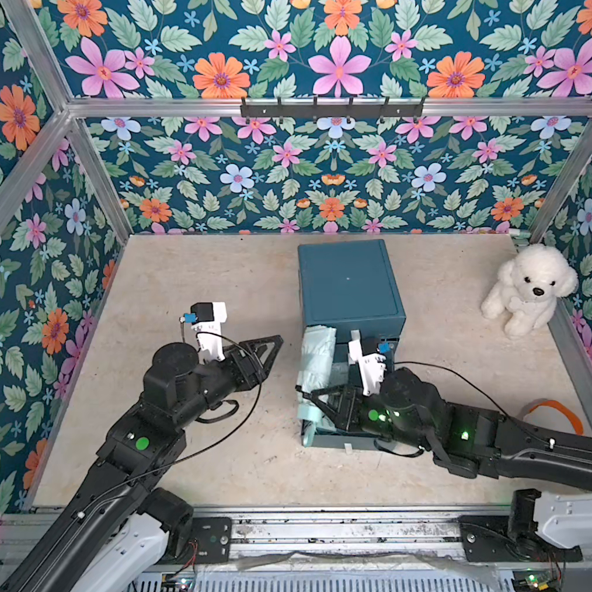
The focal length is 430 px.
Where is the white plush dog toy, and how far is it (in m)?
(530, 286), 0.906 m
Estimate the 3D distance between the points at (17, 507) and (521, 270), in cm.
112.1
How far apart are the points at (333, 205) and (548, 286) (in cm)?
56.8
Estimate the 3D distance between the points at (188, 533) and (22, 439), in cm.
41.6
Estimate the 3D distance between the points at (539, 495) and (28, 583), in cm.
67.4
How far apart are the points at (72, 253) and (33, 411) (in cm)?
36.5
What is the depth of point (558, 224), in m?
1.17
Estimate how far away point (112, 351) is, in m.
0.99
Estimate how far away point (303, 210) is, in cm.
120.3
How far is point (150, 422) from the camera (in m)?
0.56
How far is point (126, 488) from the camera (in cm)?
48.5
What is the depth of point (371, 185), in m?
1.14
